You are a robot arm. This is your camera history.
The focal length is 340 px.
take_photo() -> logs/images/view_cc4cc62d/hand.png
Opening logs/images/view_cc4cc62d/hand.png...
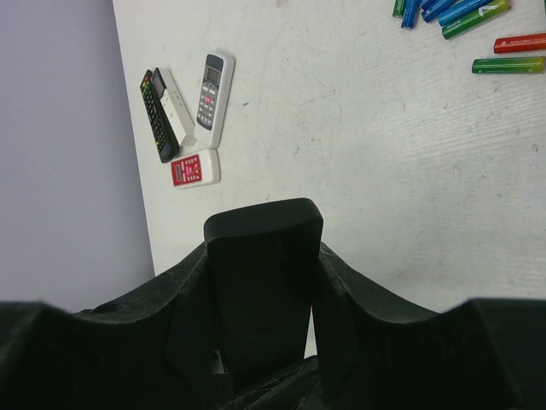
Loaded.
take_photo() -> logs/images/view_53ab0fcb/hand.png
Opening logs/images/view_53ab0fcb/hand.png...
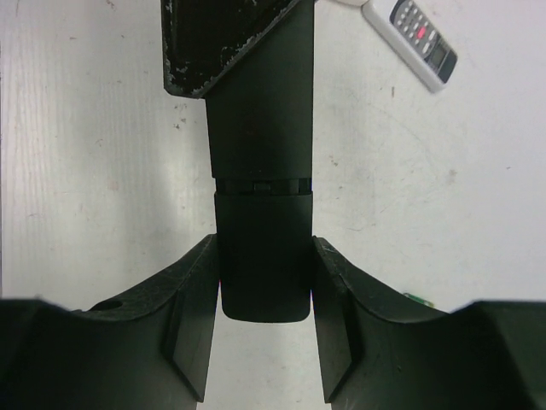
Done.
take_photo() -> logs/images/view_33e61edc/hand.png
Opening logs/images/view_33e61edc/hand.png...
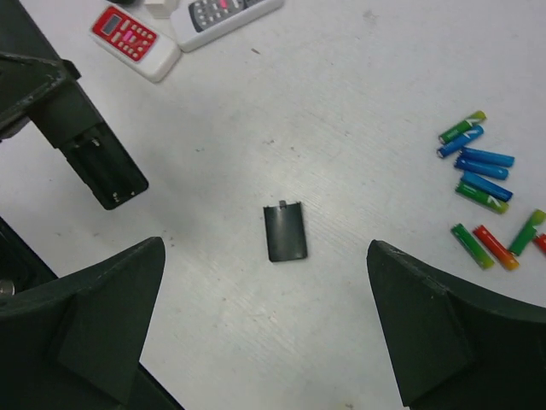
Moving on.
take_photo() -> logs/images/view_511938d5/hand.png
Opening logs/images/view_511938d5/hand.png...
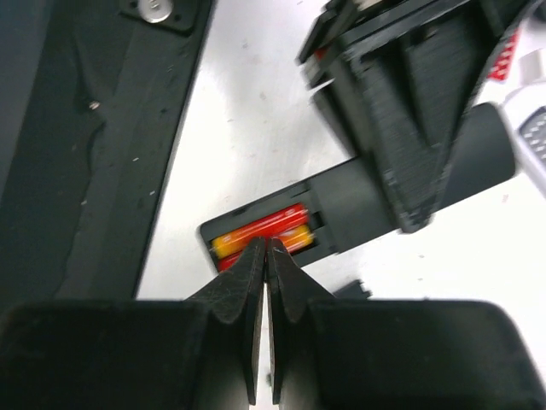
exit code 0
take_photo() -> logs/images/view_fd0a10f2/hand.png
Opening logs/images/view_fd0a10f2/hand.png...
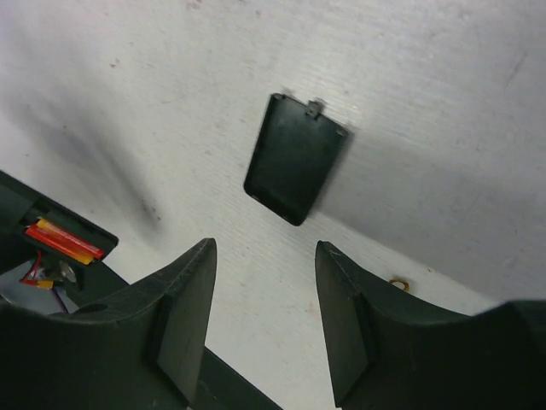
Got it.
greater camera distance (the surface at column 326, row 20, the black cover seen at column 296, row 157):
the black cover seen at column 296, row 157
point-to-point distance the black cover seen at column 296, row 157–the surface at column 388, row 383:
11.2 cm
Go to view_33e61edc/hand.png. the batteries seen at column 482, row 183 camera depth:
29.3 cm
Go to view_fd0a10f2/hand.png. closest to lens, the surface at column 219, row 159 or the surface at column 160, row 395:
the surface at column 160, row 395
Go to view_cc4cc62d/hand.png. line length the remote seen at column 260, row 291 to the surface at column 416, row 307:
7.0 cm
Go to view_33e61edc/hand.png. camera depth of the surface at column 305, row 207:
33.5 cm
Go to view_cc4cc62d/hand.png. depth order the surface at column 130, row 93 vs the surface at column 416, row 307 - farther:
the surface at column 130, row 93
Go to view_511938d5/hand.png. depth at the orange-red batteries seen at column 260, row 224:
15.0 cm
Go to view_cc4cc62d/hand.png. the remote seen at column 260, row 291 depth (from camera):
13.3 cm
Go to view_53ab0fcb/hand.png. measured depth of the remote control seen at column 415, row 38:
35.7 cm
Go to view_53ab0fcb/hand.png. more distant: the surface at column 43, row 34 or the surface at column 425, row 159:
the surface at column 425, row 159
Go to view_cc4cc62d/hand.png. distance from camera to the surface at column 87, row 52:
75.1 cm
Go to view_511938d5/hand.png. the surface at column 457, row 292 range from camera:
35.3 cm
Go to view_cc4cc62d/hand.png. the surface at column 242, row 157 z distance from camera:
47.2 cm
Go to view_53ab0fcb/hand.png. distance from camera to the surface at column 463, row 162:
41.4 cm
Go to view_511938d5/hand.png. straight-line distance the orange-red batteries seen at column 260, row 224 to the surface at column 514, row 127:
33.2 cm
